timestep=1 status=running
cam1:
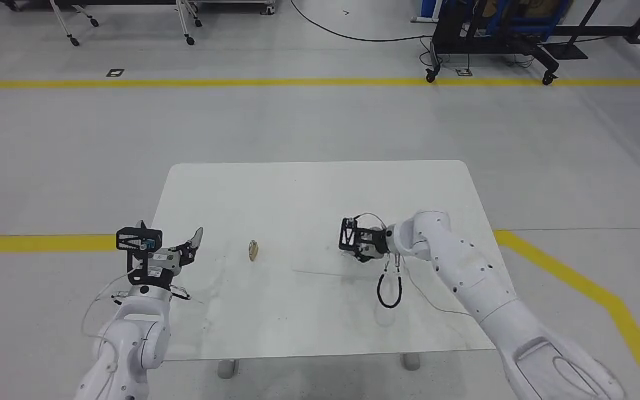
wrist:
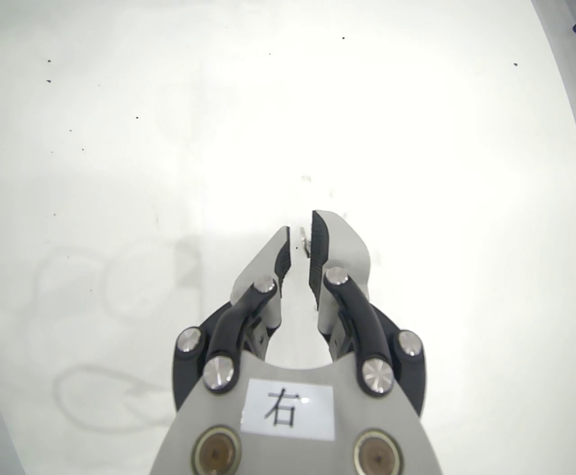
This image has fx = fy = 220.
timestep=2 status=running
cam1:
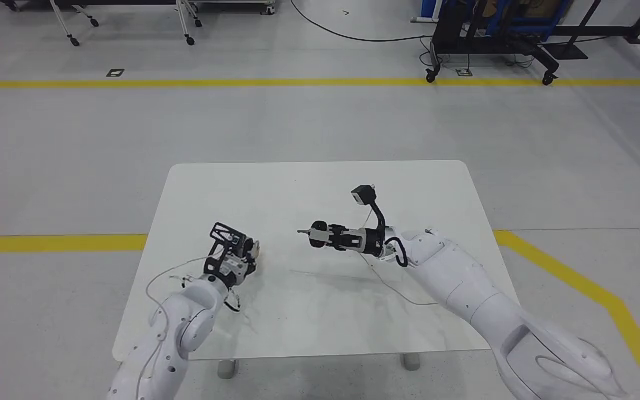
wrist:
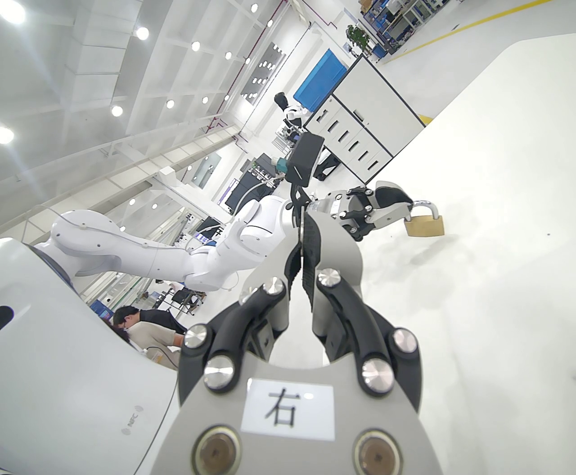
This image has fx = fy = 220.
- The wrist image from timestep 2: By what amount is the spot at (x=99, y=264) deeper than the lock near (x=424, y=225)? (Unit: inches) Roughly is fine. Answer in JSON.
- {"result_in": 7}
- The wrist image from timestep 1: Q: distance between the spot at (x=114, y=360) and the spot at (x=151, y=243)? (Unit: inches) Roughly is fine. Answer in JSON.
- {"result_in": 3}
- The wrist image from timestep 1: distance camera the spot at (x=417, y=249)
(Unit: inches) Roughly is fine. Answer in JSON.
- {"result_in": 6}
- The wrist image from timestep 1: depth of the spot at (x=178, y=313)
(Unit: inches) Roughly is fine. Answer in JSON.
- {"result_in": 6}
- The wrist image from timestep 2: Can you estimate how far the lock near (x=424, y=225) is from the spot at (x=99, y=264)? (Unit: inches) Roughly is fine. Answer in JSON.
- {"result_in": 25}
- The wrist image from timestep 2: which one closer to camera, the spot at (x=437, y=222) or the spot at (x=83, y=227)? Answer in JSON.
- {"result": "spot at (x=437, y=222)"}
